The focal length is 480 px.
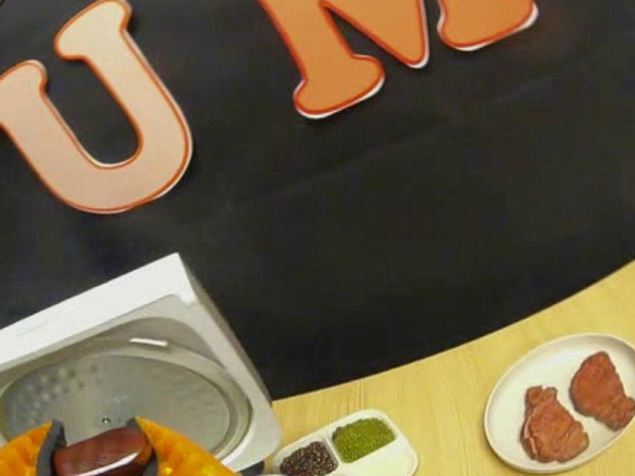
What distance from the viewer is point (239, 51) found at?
1.751 ft

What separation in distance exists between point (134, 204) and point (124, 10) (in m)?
0.314

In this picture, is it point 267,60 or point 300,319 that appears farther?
point 300,319

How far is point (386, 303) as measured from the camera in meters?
0.705

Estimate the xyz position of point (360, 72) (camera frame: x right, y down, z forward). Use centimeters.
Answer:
(6.8, -21.9, 54.5)

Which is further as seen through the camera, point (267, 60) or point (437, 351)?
point (437, 351)

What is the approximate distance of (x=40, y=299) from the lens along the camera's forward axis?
741 mm

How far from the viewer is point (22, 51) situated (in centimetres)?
52.2

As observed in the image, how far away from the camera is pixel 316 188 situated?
62.2cm

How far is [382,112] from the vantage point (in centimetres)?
57.2

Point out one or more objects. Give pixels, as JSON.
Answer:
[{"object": "lid", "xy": [115, 382]}]

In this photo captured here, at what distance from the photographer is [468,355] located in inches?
23.79

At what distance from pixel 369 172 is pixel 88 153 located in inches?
15.66

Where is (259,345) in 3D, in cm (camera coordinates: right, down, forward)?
(-8.6, 20.0, 76.2)

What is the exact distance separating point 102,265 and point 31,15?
0.468 meters

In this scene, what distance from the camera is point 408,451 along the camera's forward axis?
46.3 centimetres

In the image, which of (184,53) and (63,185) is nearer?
(184,53)

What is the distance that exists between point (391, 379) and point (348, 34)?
1.606 feet
